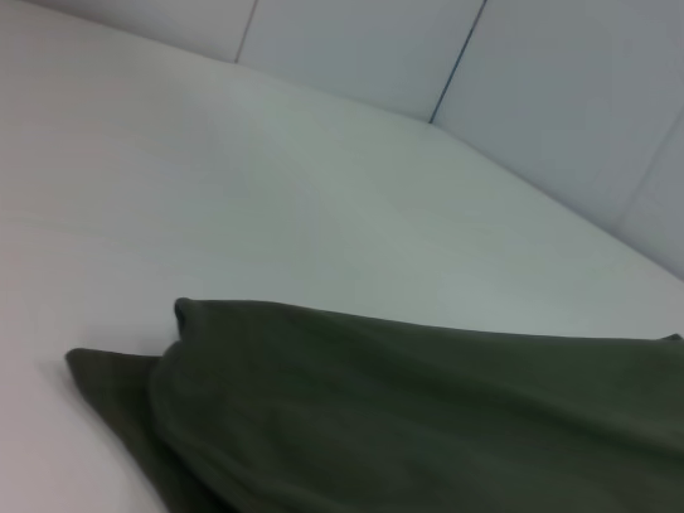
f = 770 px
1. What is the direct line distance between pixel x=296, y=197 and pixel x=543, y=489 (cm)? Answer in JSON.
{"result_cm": 33.1}
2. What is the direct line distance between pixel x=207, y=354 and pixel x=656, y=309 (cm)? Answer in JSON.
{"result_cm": 59.0}
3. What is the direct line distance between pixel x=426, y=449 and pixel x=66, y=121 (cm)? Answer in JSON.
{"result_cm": 37.2}
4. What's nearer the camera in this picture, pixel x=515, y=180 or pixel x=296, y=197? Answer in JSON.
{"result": "pixel x=296, y=197"}
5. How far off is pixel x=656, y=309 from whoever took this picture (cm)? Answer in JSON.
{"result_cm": 76.7}
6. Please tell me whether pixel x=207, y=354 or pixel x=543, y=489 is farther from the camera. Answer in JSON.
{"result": "pixel x=543, y=489"}
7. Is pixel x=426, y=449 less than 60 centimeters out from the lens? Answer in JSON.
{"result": true}
